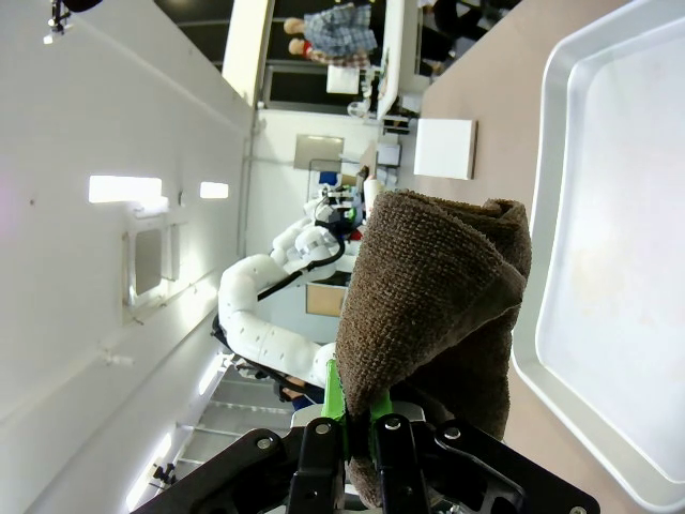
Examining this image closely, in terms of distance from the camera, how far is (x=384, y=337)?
123 millimetres

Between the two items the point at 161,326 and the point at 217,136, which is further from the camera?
the point at 217,136

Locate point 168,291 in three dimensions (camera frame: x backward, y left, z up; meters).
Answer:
(-3.582, 1.709, -0.268)

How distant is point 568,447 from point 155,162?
3.53 metres

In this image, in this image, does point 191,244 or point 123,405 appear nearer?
point 123,405

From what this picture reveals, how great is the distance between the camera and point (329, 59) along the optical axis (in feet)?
13.18

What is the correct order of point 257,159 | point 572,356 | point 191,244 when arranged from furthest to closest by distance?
1. point 257,159
2. point 191,244
3. point 572,356

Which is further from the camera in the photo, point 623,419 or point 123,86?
point 123,86

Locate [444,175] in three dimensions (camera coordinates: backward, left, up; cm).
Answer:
(-68.5, -18.6, 16.3)

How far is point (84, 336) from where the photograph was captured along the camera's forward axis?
7.160 ft

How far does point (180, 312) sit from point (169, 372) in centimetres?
65.8

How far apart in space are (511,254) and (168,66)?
3.79m

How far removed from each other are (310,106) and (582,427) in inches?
253.19

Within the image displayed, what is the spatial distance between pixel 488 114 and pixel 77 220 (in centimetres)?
242.6

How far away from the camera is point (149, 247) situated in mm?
3127

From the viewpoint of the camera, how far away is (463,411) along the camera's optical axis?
0.506 ft

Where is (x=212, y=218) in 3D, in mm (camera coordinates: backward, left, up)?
(-4777, 1657, 578)

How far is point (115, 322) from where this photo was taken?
102.38 inches

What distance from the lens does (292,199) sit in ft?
20.05

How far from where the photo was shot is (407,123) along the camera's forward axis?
5.73 m

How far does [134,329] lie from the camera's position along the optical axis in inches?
113.96

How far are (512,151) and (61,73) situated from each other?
2.39 meters

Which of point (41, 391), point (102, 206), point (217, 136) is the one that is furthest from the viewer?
point (217, 136)
